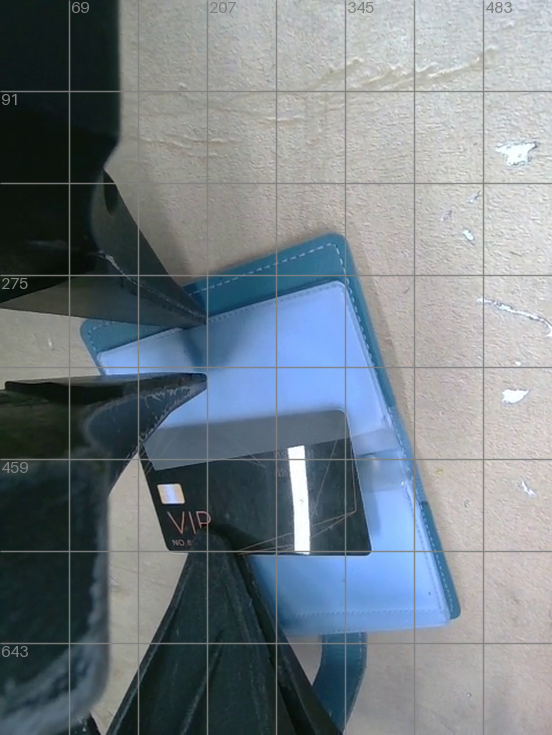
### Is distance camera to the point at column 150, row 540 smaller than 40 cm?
Yep.

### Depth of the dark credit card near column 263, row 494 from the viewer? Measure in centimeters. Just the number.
16.3

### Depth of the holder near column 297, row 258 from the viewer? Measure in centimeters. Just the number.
13.7

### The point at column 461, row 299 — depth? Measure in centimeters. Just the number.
13.4

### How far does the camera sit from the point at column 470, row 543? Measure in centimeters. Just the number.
16.8

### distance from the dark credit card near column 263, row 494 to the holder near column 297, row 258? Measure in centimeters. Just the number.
8.4

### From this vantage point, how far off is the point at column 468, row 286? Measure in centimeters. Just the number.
13.2

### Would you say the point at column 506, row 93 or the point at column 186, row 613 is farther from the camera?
point at column 186, row 613

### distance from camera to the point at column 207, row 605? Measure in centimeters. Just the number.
15.8

